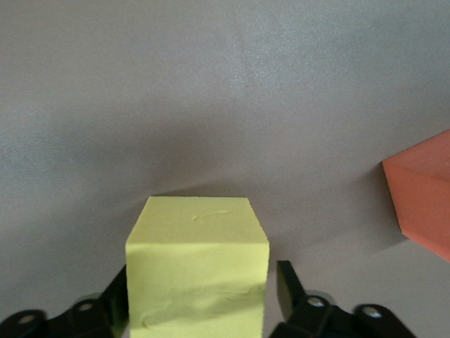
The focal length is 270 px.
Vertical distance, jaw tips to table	2 cm
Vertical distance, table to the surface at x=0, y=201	0 cm
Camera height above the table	16 cm
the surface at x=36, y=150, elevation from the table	0 cm
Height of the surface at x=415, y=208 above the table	2 cm
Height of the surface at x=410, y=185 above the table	2 cm
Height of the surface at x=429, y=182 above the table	4 cm
